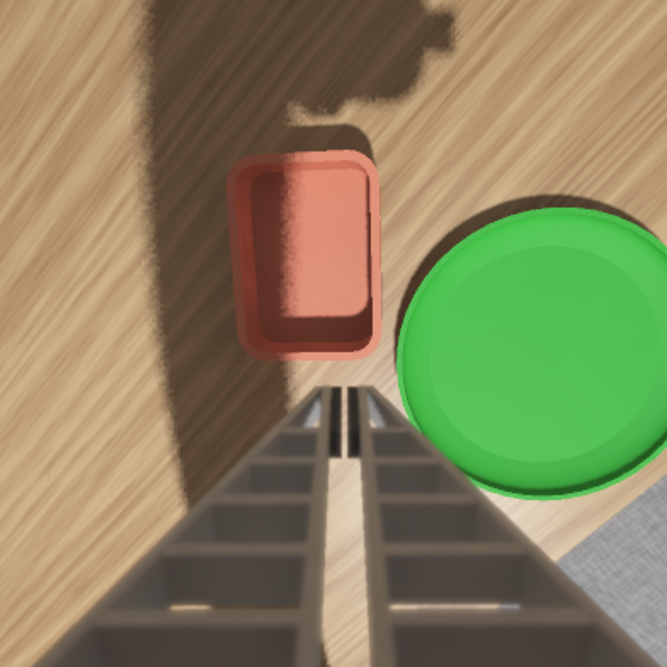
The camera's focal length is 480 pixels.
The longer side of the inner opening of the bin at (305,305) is 89 mm.
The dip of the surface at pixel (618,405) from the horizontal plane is 0 deg.
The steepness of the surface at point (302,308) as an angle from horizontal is 0 deg.
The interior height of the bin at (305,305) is 26 mm.
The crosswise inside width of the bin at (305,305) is 63 mm.
